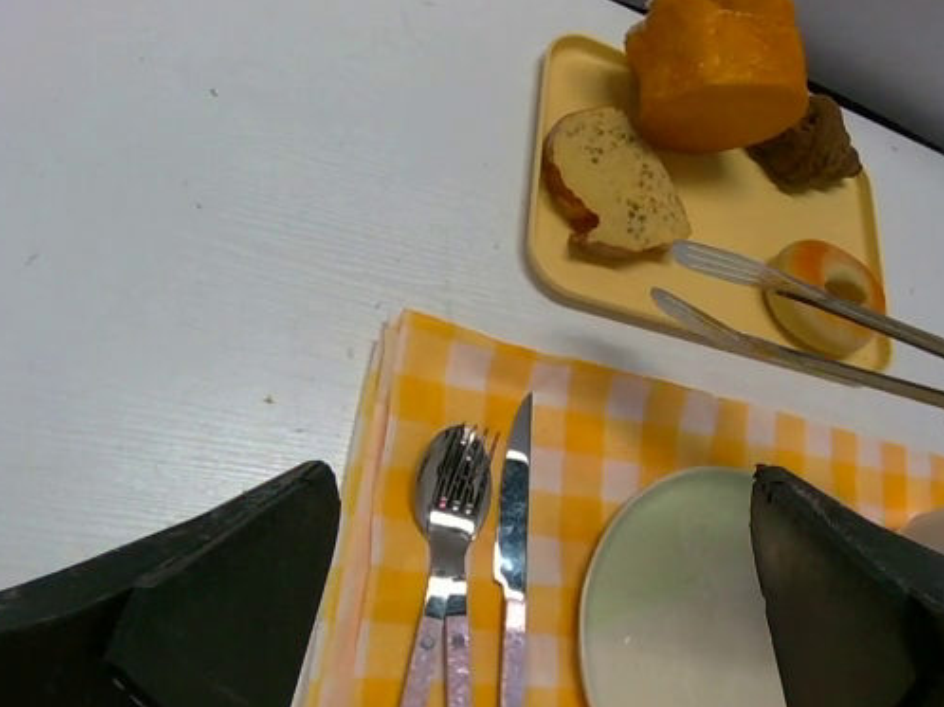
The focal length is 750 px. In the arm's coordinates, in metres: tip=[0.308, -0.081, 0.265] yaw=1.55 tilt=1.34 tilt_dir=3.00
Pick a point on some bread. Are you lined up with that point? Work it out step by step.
Bread: pixel (609, 182)
Spot straight below the gripper: (323, 626)
Error right in the image ≈ 0.139 m
Error up in the image ≈ 0.286 m
Image right, in the arm's axes = (cos(yaw), sin(yaw)) = (cos(1.55), sin(1.55)) = (0.021, 1.000)
Image up, in the arm's axes = (-sin(yaw), cos(yaw)) = (-1.000, 0.021)
Move = error right × image right + error up × image up = 0.139 × (0.021, 1.000) + 0.286 × (-1.000, 0.021) = (-0.283, 0.145) m
Target = tip + move = (0.308, -0.081) + (-0.283, 0.145) = (0.025, 0.064) m
Length of the move = √((-0.283)² + 0.145²) = 0.318 m
Lined up (within 0.02 m)? 0.318 ≥ 0.02, so no
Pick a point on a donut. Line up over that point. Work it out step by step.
Donut: pixel (816, 262)
Spot straight below the gripper: (323, 626)
Error right in the image ≈ 0.300 m
Error up in the image ≈ 0.264 m
Image right, in the arm's axes = (cos(yaw), sin(yaw)) = (cos(1.55), sin(1.55)) = (0.021, 1.000)
Image up, in the arm's axes = (-sin(yaw), cos(yaw)) = (-1.000, 0.021)
Move = error right × image right + error up × image up = 0.300 × (0.021, 1.000) + 0.264 × (-1.000, 0.021) = (-0.258, 0.306) m
Target = tip + move = (0.308, -0.081) + (-0.258, 0.306) = (0.050, 0.225) m
Length of the move = √((-0.258)² + 0.306²) = 0.400 m
Lined up before moving (within 0.02 m)? 0.400 ≥ 0.02, so no
